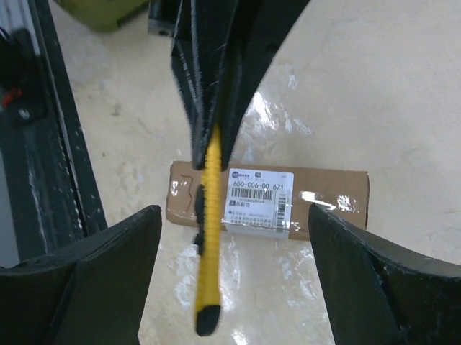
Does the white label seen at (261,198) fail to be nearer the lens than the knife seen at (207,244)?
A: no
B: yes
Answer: B
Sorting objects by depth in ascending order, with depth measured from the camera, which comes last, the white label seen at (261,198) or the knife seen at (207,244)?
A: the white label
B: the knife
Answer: A
